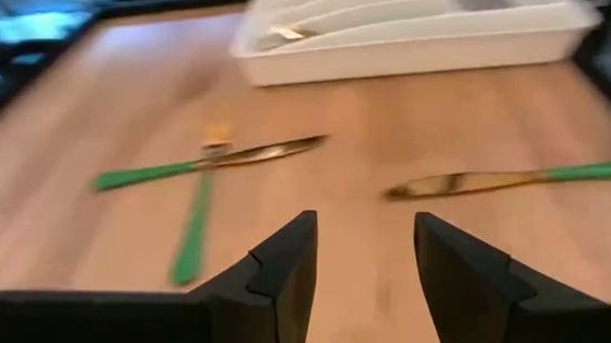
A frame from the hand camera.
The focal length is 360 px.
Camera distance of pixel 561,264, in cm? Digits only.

23.1

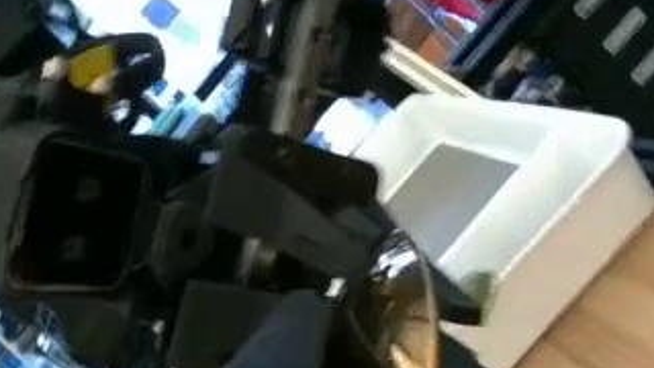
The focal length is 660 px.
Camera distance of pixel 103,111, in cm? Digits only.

25.2

